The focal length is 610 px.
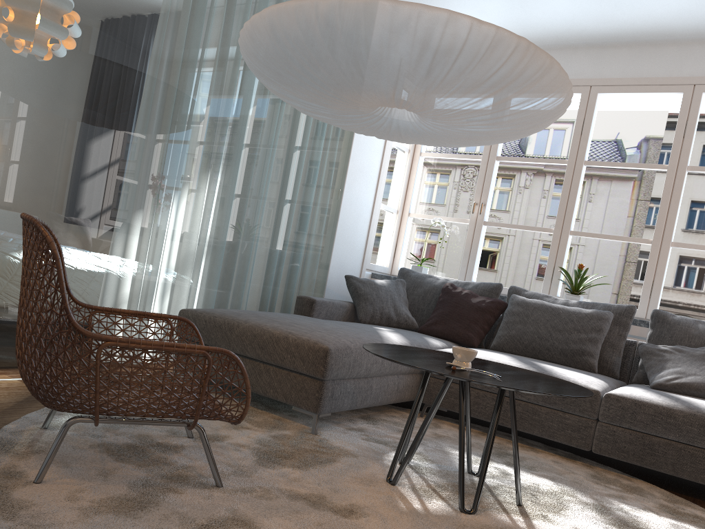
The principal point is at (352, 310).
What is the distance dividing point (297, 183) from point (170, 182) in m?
1.07

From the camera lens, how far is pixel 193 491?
70.3 inches

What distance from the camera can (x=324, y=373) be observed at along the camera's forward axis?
2.66 m

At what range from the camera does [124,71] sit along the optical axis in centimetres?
286

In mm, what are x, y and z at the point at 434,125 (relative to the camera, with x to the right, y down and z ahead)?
(365, -829, 2724)

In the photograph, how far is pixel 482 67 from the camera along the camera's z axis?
2157mm

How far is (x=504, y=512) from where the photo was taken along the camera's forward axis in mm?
2116

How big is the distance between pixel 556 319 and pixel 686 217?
187 feet

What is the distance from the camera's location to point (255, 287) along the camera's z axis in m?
3.91

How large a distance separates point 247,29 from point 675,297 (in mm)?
58237

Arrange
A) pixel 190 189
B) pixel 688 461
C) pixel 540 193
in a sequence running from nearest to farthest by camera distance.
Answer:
pixel 688 461
pixel 190 189
pixel 540 193

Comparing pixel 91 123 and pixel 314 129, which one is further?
pixel 314 129

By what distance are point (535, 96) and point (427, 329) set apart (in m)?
2.04

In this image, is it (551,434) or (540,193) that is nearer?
(551,434)

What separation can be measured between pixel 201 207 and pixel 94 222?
2.20ft

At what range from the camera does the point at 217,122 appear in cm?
339

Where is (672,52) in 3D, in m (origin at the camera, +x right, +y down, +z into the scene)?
(2.26, -1.81, 4.29)

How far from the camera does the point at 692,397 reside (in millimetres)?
3138

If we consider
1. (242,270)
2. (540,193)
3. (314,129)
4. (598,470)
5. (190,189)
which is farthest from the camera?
(540,193)

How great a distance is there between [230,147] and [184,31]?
2.13ft

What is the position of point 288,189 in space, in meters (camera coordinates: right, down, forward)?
(-0.42, -0.79, 4.00)

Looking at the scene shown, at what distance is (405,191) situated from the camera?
209 inches
